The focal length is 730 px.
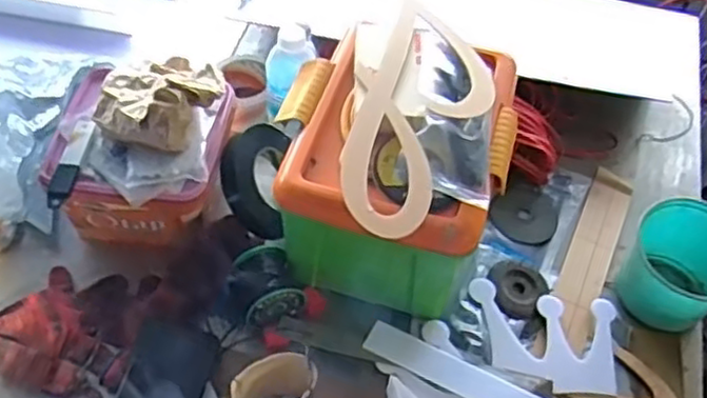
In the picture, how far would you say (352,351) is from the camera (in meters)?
0.80

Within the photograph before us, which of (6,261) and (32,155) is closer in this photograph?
(32,155)

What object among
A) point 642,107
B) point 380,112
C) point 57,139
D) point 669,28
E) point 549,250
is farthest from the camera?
point 669,28

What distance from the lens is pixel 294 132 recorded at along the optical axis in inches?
30.81

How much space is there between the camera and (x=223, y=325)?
81.8cm

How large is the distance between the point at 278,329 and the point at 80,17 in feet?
2.08

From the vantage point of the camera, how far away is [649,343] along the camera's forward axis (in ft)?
2.74

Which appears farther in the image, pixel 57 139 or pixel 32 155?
pixel 57 139

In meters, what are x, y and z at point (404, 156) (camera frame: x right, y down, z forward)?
(0.049, -0.042, 0.711)

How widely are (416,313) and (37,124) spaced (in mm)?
455

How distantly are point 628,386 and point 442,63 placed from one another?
16.02 inches

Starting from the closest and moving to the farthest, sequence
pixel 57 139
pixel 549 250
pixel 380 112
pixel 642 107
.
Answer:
pixel 380 112 → pixel 57 139 → pixel 549 250 → pixel 642 107

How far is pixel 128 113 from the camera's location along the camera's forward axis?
785 mm

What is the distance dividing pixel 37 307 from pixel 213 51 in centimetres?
47.9

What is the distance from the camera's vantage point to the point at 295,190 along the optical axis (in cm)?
70.2

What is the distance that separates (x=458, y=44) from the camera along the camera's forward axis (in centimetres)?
80.6

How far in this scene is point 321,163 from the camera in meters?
0.75

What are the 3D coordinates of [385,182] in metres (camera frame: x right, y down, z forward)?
(0.031, -0.016, 0.724)

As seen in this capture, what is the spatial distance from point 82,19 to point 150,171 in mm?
451

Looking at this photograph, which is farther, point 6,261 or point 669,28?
point 669,28

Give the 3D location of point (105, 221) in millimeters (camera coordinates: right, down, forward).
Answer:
(-289, 26, 850)

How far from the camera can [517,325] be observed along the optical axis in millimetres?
840

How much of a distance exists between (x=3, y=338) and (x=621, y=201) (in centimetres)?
75.9
